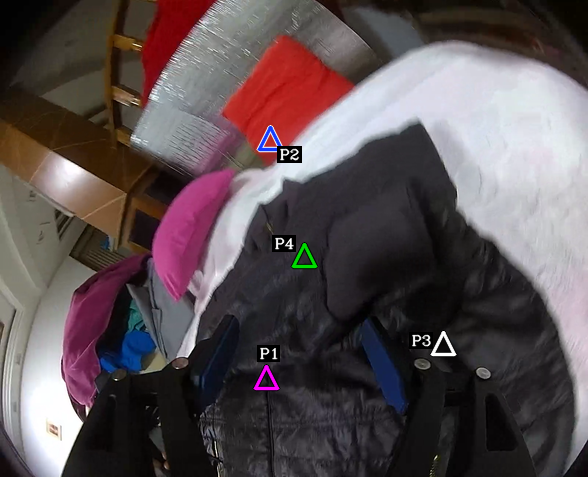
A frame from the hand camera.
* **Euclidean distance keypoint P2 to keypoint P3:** 27.9 inches.
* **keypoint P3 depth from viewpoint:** 4.4 inches.
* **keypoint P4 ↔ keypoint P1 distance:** 5.7 inches.
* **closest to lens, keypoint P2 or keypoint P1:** Keypoint P1.
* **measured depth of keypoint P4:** 9.5 inches.
